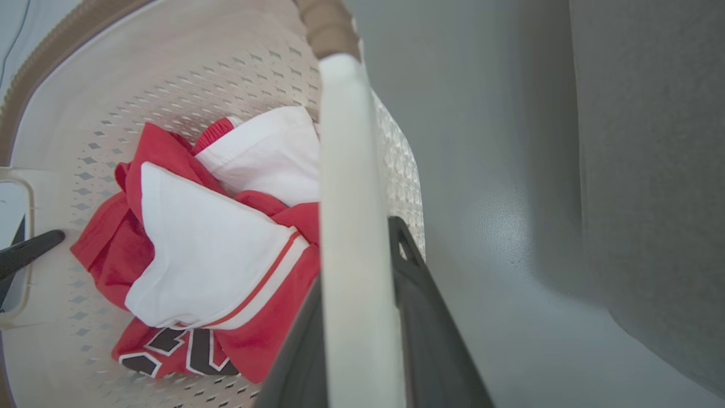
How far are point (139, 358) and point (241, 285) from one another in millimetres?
103

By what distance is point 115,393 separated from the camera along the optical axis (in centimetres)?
18.0

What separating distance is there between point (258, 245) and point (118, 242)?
0.12m

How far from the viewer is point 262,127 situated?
0.18 metres

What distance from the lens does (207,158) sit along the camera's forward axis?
0.620 feet

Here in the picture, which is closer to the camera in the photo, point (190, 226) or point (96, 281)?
point (190, 226)

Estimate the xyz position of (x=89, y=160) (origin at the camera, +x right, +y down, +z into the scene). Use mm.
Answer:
(-203, -32, 198)

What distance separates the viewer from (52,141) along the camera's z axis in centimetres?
17.8

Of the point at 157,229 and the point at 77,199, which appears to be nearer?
the point at 157,229

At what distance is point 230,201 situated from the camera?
172mm

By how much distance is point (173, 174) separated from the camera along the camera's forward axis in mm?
174

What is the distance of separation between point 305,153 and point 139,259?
14.9cm

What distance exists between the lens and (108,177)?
0.684 feet

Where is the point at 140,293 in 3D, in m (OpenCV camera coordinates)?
(-0.147, 0.060, 0.179)

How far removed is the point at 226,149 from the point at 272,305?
4.16 inches

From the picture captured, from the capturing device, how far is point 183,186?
0.17m

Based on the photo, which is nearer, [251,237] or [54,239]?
[251,237]

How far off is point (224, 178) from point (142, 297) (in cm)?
9.5

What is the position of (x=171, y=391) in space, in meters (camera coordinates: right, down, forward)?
(-0.131, 0.130, 0.184)

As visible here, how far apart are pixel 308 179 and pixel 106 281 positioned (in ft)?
0.55

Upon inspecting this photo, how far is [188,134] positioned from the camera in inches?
8.41
